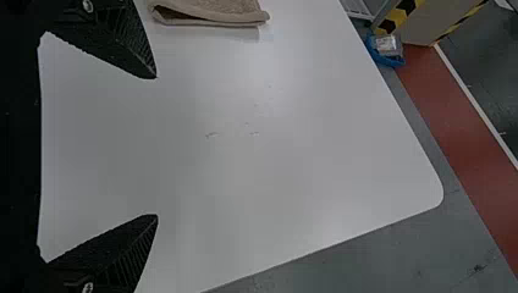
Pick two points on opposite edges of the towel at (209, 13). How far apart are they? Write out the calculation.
Actual size ≈ 16.0 cm
Edges: (150, 13), (266, 13)
Apparent size = 266 - 150 = 116 px
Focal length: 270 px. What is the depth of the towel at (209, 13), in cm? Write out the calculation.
Distance from the camera = focal length × actual size / apparent size = 270 × 16.0 / 116 = 37.2 cm
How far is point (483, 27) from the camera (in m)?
3.527
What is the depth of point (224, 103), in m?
0.302
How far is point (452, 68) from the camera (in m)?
2.563
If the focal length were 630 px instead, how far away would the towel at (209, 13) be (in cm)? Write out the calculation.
Distance from the camera = focal length × actual size / apparent size = 630 × 16.0 / 116 = 86.9 cm
